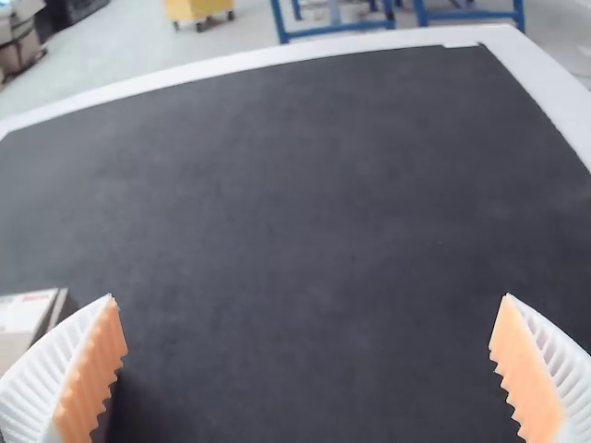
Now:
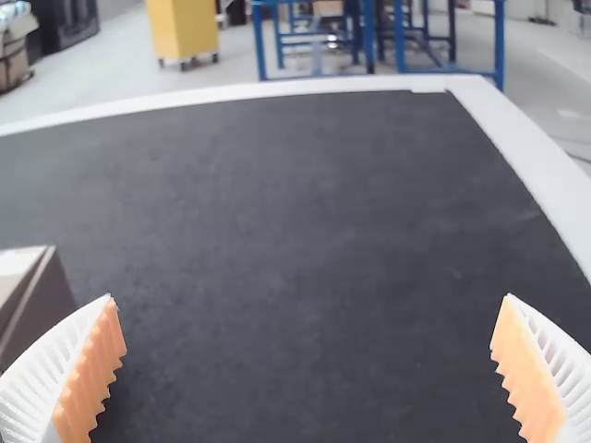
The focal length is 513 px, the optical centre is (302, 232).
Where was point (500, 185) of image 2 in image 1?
[550, 158]
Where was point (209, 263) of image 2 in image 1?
[240, 277]
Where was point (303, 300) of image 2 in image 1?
[349, 320]
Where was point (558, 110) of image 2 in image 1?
[581, 48]
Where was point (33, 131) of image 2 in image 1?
[43, 123]
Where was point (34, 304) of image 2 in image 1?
hidden
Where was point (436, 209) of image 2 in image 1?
[486, 193]
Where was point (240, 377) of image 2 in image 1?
[285, 421]
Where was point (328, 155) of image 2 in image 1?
[361, 130]
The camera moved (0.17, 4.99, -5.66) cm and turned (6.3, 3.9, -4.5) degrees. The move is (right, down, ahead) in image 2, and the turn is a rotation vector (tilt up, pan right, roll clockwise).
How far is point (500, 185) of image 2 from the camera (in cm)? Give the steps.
In image 1: (550, 158)
Lens distortion: too large to triangulate
Depth by eye ≈ 56.3 cm
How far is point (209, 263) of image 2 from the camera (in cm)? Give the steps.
In image 1: (240, 277)
Lens distortion: small
Corrected for the turn = (240, 277) rotated by (-6.3, -3.9, 4.5) degrees = (197, 329)
Shift in y = 329 - 263 = 66 px
Pixels from centre = 329 - 232 = 97 px
Depth = (focal length × move down - pixels from centre × move ahead) / shift = (513 × 4.99 - 97 × (-5.66)) / 66 = (2559.87 - (-549.02)) / 66 = 3108.89 / 66 = 47.1 cm
